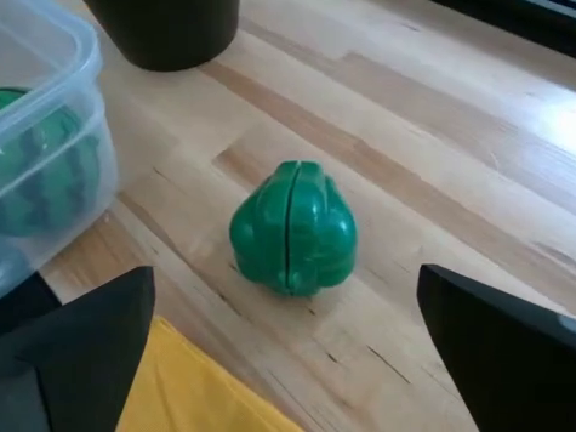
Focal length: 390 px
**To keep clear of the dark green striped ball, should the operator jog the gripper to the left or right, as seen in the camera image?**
right

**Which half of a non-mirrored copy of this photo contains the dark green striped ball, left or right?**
left

